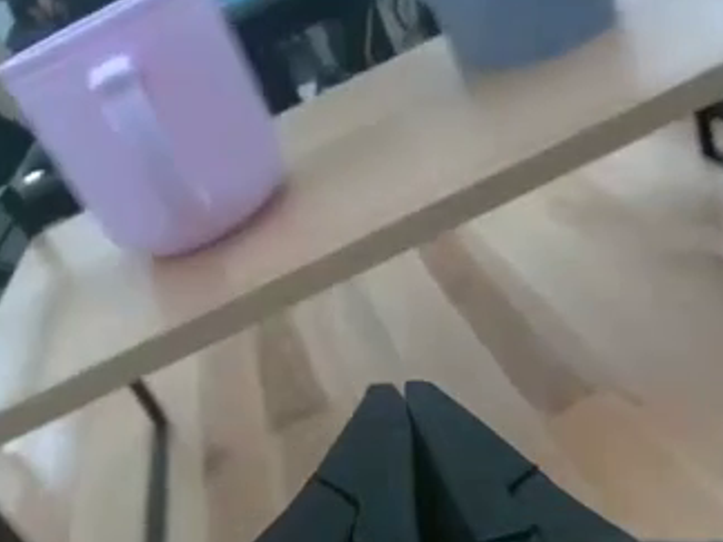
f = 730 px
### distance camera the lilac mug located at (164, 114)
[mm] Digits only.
245

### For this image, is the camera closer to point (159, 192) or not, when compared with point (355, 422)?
no

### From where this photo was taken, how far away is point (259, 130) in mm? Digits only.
283

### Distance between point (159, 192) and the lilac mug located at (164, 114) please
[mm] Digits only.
28

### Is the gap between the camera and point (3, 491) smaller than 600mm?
yes

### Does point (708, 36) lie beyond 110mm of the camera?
yes

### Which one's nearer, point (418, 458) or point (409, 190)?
point (418, 458)

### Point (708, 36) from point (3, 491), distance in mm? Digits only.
484

